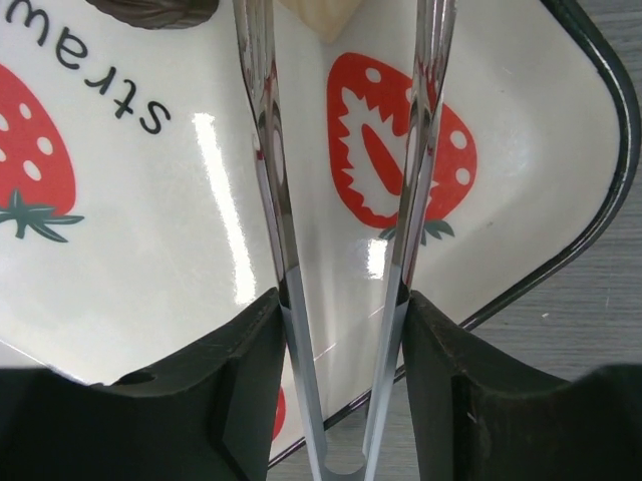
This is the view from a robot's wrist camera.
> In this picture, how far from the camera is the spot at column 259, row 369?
3.9 in
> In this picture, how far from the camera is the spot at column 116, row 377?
8.1 in
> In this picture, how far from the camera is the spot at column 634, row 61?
4.6 in
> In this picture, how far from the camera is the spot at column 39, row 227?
6.8 in
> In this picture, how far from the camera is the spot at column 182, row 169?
6.0 in
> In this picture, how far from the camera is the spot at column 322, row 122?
5.3 in
